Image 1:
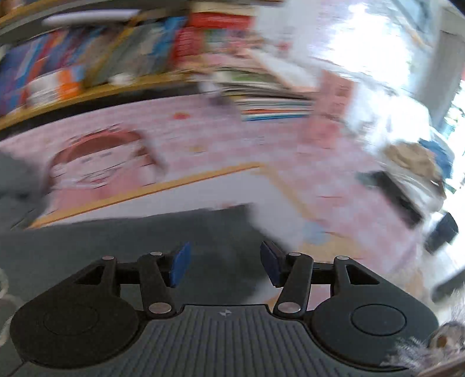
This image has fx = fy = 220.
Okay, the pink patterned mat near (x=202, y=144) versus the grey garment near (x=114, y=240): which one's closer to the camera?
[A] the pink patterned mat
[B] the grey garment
[B] the grey garment

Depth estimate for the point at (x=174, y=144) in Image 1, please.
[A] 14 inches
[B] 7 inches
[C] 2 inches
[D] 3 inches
[A] 14 inches

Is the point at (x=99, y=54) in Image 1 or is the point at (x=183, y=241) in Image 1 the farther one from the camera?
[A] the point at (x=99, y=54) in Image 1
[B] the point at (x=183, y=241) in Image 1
[A] the point at (x=99, y=54) in Image 1

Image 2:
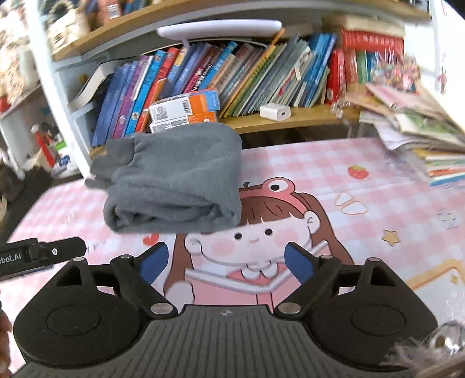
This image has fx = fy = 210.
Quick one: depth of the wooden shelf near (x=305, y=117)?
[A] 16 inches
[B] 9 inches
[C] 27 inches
[A] 16 inches

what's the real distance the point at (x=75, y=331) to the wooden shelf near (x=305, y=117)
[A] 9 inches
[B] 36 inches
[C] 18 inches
[C] 18 inches

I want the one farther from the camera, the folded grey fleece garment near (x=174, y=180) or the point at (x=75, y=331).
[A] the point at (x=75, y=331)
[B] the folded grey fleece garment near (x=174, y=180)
[B] the folded grey fleece garment near (x=174, y=180)

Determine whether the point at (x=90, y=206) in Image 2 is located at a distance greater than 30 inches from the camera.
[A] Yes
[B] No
[B] No

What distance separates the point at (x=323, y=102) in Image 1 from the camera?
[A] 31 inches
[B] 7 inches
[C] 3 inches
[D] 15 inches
[D] 15 inches

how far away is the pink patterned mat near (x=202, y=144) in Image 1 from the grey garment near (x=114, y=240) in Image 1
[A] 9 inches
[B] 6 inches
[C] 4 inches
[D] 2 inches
[A] 9 inches

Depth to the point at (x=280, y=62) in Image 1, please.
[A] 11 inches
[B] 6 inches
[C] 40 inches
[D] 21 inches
[D] 21 inches

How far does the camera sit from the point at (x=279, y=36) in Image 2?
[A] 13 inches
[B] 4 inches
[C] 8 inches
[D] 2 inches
[A] 13 inches

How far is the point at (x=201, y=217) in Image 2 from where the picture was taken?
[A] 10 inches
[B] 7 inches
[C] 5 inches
[A] 10 inches

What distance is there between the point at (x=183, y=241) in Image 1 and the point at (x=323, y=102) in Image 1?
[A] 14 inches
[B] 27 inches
[A] 14 inches

